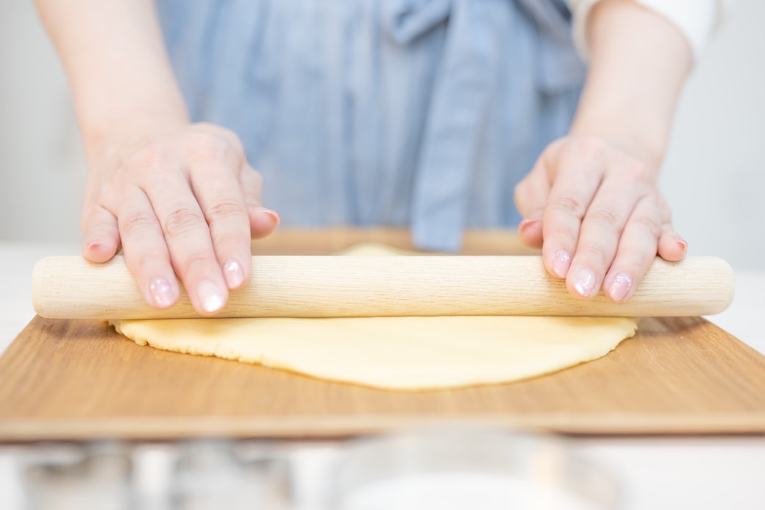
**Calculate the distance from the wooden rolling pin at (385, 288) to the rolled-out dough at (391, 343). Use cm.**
I'd say 4.0 centimetres.

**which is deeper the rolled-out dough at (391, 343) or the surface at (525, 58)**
Farther: the surface at (525, 58)

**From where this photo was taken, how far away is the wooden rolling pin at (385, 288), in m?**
I'd say 0.539 metres.

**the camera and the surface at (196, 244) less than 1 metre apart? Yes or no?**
yes

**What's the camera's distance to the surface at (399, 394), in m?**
Its depth is about 0.466 metres.

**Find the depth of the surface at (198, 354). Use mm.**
Its depth is about 508 millimetres.

